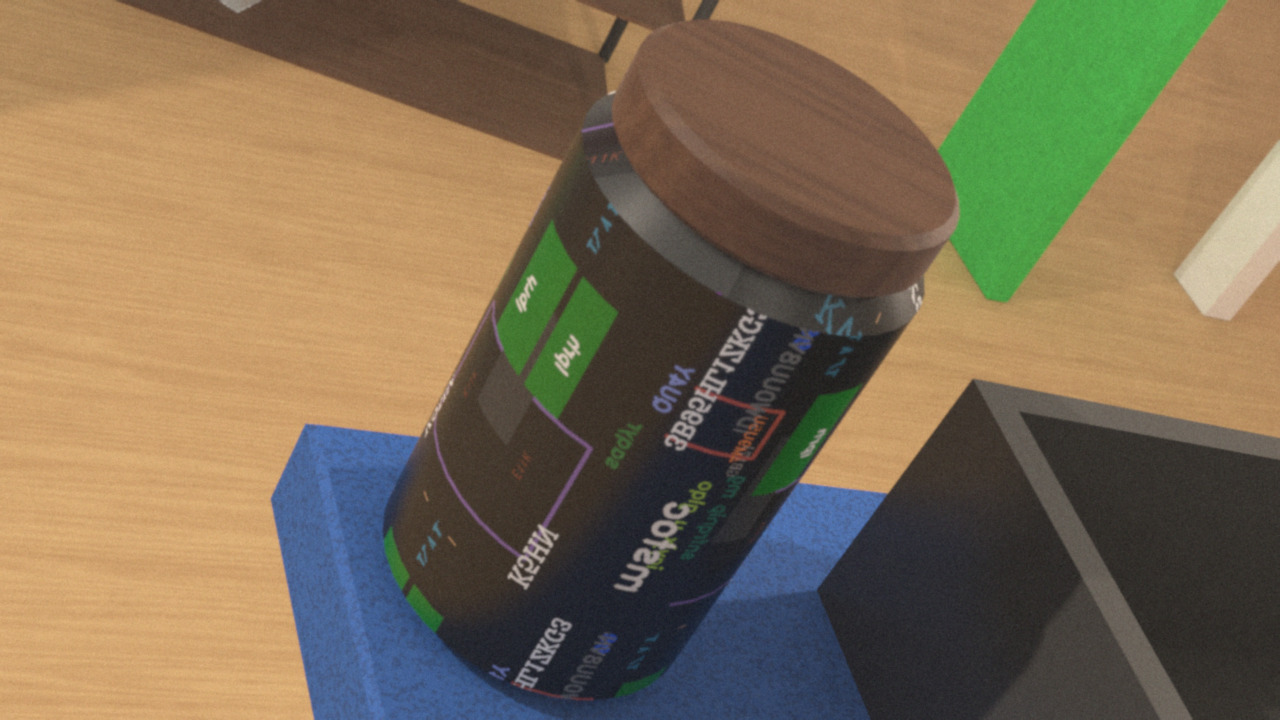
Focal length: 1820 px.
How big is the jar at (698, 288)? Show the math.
Physical span ≈ 14.4 cm
Opposite edges: (450, 647), (850, 71)
Apparent span = √((850 − 450)² + (647 − 71)²) = 701 px
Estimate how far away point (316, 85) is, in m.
2.243
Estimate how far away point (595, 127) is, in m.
0.343
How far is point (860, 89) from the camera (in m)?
0.364
